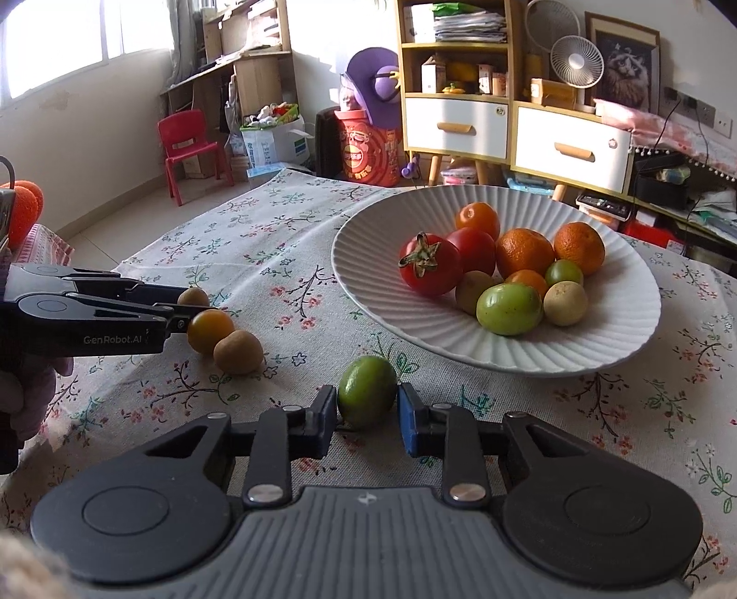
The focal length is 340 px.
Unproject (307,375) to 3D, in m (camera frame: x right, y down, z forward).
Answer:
(-0.031, 0.034, 0.181)

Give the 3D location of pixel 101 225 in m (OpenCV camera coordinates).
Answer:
(-1.603, -0.535, 1.571)

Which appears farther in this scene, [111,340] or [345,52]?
[345,52]

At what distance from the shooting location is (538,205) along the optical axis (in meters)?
0.245

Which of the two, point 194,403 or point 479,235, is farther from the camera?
point 479,235

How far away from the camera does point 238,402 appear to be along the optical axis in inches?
6.67

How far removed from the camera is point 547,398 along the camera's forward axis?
0.480 feet

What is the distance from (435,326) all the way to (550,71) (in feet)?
3.796

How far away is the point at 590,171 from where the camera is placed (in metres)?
0.779

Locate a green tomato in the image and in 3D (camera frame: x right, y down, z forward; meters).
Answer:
[367,390], at (0.001, 0.030, 0.130)

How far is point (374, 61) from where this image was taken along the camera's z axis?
3.337 feet

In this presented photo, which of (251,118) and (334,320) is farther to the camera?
(251,118)

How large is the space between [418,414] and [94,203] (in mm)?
2455

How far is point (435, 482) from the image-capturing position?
4.94 inches

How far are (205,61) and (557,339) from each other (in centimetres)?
255.2

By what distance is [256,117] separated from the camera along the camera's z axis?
1.356 metres

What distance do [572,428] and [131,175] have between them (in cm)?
252.2

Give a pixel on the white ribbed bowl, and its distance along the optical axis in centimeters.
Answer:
[599,341], 13.7 centimeters

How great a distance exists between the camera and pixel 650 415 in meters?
0.125
